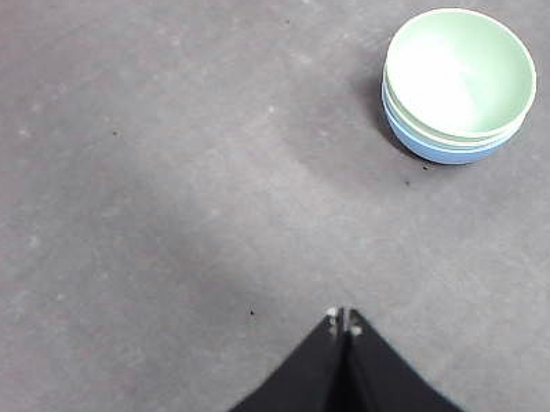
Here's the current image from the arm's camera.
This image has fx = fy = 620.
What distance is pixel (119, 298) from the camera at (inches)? 22.3 inches
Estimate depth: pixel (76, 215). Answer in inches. 24.2 inches
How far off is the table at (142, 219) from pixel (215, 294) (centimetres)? 10.6 centimetres
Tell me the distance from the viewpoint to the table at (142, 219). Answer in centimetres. 60.5 centimetres
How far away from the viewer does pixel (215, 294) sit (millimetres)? 561 millimetres
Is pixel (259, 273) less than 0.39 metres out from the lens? No
